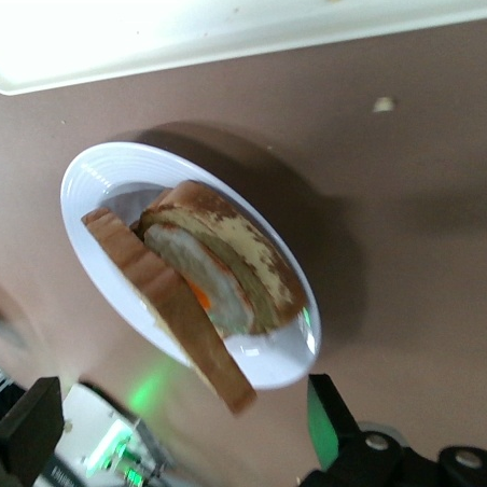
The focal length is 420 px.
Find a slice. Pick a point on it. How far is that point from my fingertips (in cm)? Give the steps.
Where the fingertips would meet: pixel (186, 381), depth ≈ 16.4 cm
Slice: pixel (179, 315), depth ≈ 21.4 cm
Ahead = object depth - fingertip depth = 21.4 - 16.4 = 5.0 cm
Right of the fingertips ≈ -0.7 cm
Down from the fingertips ≈ -1.6 cm
Straight-line distance = √(ahead² + right² + down²) = √(5.0² + (-0.7)² + (-1.6)²) = 5.3 cm
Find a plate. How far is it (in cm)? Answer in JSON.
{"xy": [82, 185], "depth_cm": 30.0}
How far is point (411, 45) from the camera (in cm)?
16.6
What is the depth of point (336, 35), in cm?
17.1
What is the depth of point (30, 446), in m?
0.123
